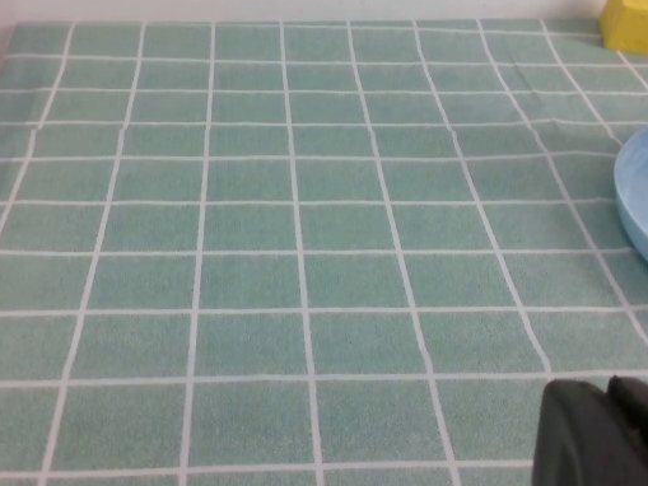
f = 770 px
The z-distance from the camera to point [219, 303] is 15.2 in.
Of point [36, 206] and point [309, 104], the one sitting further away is point [309, 104].
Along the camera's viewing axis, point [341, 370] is 14.2 in out.
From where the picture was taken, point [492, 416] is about 13.8 in away.
